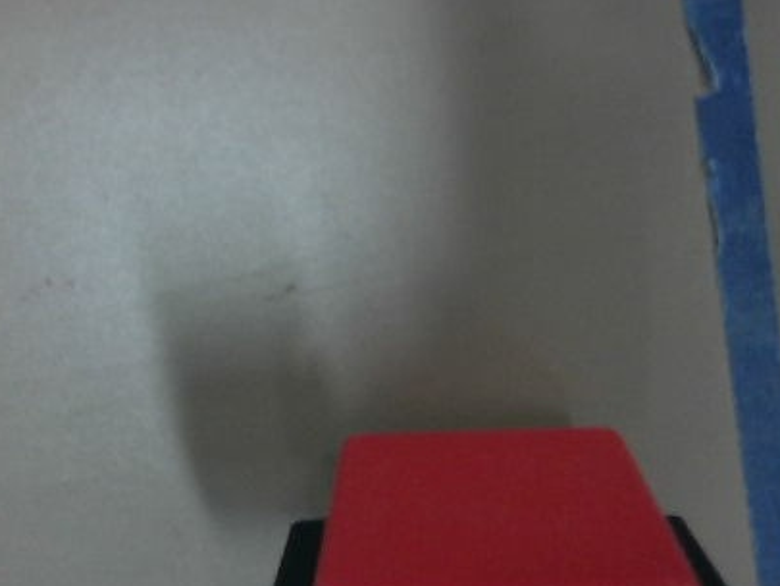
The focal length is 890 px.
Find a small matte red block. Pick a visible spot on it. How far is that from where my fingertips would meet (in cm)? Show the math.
Where the fingertips would meet: pixel (484, 567), depth ~ 16.0 cm
Small matte red block: pixel (507, 552), depth ~ 11.9 cm
Ahead = object depth - fingertip depth = 11.9 - 16.0 = -4.1 cm
Right of the fingertips ~ 0.0 cm
Down from the fingertips ~ -1.7 cm
Straight-line distance = sqrt(ahead**2 + right**2 + down**2) = sqrt((-4.1)**2 + 0.0**2 + (-1.7)**2) = 4.4 cm
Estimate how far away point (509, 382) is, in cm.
16.2
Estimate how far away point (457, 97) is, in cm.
15.0
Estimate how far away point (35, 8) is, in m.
0.143
